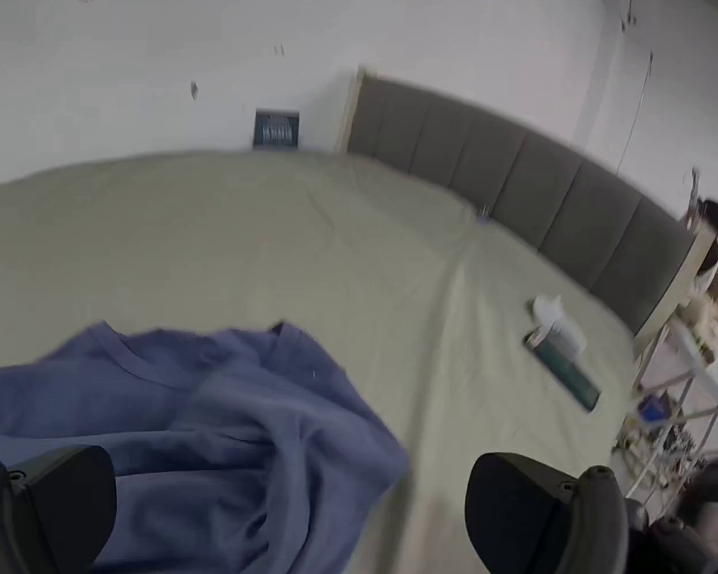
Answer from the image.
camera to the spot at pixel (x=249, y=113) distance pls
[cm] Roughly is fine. 93
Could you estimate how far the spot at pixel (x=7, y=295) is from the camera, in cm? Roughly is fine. 22
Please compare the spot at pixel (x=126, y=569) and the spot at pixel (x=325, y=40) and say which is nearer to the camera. spot at pixel (x=126, y=569)
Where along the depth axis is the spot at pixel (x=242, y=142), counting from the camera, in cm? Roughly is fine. 97
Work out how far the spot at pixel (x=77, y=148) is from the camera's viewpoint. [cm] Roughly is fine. 60
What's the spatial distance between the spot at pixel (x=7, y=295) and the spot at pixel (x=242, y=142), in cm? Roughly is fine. 90
